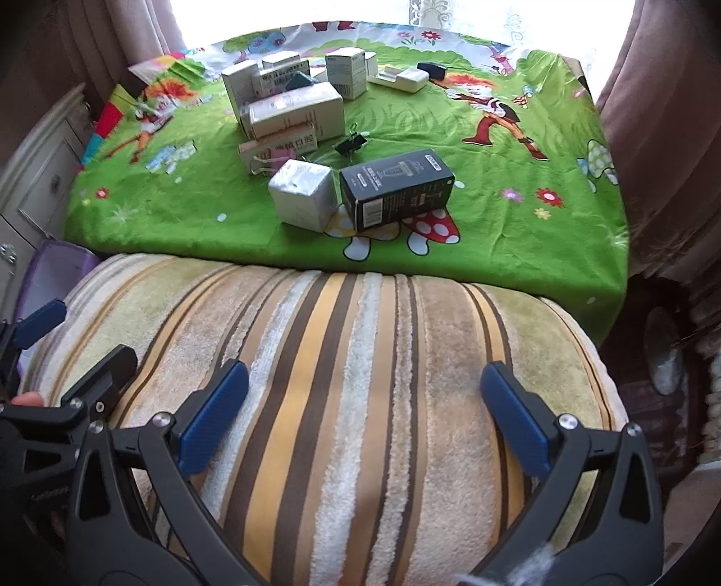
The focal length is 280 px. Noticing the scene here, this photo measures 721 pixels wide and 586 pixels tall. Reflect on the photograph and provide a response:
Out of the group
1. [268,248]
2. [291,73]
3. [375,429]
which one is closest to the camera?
[375,429]

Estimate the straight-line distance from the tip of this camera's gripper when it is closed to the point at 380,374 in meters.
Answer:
0.021

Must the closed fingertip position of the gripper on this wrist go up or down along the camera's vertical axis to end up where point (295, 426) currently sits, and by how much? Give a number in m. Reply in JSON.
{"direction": "down", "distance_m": 0.017}

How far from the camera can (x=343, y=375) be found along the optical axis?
109 mm

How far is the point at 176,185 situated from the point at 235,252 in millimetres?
155

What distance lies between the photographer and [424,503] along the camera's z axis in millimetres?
67

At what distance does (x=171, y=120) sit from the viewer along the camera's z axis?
357 mm

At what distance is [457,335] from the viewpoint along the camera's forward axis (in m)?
0.125

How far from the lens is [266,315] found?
0.454 ft

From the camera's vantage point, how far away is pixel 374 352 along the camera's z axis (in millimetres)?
118

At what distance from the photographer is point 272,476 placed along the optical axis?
7.4 cm

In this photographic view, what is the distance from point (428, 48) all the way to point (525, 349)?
61.2 cm

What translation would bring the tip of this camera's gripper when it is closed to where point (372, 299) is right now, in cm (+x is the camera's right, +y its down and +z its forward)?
(0.3, -2.6, 2.0)

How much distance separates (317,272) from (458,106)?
0.311m

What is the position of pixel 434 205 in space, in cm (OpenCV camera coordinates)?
(5.8, -6.3, 22.1)

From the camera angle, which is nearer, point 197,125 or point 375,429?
point 375,429

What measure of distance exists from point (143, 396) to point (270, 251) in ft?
0.482

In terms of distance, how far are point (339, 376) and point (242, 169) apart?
0.252 metres

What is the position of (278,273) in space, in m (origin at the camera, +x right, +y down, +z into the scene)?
(-0.061, -0.005, 0.190)

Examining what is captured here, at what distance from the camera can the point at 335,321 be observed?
0.135 meters

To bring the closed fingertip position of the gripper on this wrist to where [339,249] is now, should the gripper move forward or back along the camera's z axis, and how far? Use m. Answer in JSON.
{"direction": "forward", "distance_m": 0.081}

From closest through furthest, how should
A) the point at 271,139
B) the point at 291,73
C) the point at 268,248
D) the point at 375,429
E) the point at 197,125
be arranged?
the point at 375,429
the point at 268,248
the point at 271,139
the point at 291,73
the point at 197,125

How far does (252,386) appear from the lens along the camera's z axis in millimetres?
104

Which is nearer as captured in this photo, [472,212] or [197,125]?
[472,212]

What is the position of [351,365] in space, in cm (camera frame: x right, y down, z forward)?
(-0.5, 3.6, 11.3)

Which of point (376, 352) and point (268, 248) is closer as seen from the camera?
point (376, 352)

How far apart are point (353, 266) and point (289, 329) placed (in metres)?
0.086
